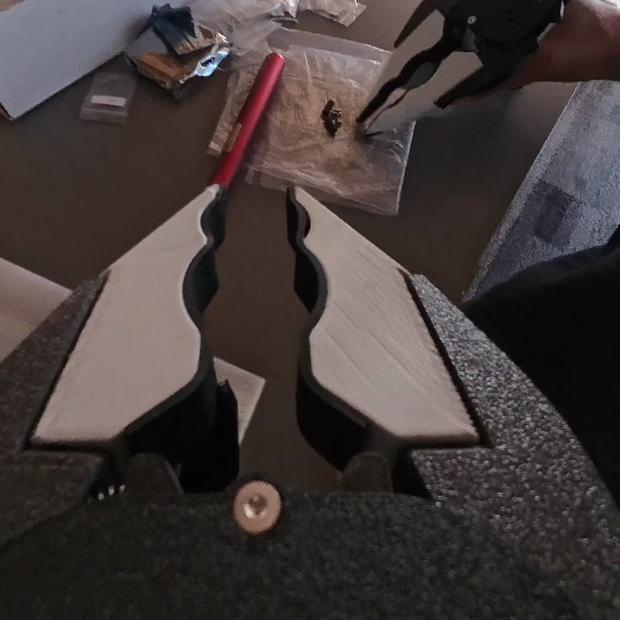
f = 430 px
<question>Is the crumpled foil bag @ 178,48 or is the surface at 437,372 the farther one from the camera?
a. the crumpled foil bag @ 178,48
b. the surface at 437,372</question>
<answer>a</answer>
